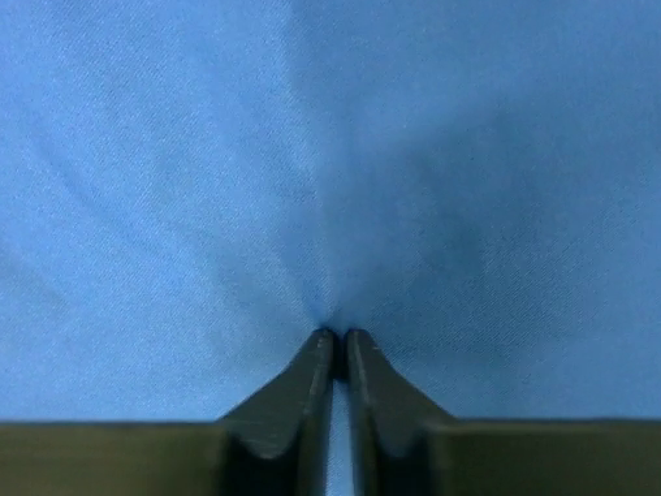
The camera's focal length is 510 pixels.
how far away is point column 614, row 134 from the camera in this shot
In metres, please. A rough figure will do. 0.13 metres
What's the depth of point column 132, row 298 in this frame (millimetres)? 143 millimetres
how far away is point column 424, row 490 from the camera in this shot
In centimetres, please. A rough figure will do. 3 centimetres
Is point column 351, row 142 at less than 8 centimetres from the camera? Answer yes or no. No
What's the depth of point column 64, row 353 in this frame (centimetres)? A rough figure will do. 15 centimetres
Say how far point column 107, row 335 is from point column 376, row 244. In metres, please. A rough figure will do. 0.08 metres
